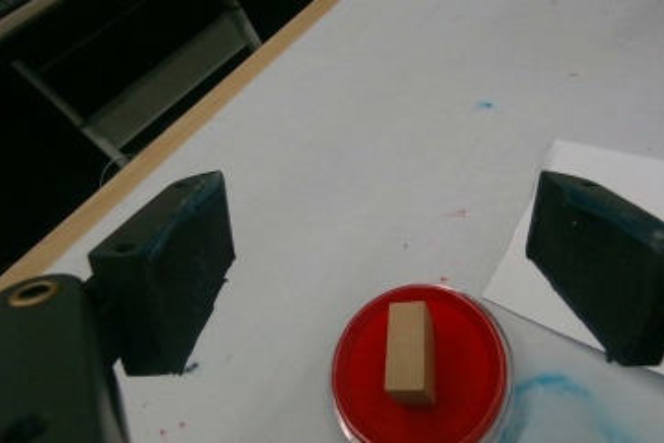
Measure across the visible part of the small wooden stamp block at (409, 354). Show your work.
Physical size ≈ 3.9 cm
Edges: (409, 301), (409, 405)
Size in pixels = 405 − 301 = 104 px
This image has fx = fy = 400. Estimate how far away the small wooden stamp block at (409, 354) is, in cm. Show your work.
Depth = focal length × physical size / size in pixels = 400 × 3.9 / 104 = 15.0 cm
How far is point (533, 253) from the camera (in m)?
0.104
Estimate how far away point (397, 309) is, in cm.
16.5
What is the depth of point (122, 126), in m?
1.500
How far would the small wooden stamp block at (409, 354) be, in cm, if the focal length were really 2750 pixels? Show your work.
Depth = focal length × physical size / size in pixels = 2750 × 3.9 / 104 = 103.1 cm
